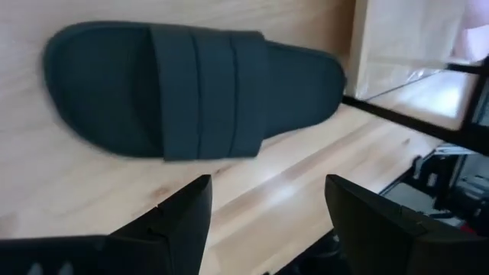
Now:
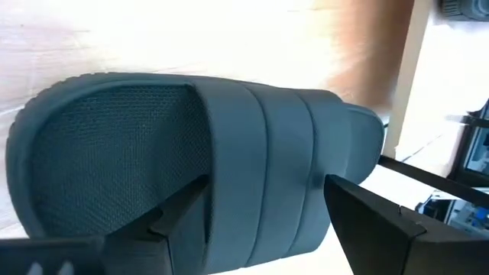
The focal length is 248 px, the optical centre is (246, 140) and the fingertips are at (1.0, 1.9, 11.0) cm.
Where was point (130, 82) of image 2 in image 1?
[106, 26]
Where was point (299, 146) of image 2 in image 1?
[222, 76]
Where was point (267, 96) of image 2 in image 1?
[201, 37]
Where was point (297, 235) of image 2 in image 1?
[233, 141]
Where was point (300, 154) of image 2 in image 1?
[225, 82]
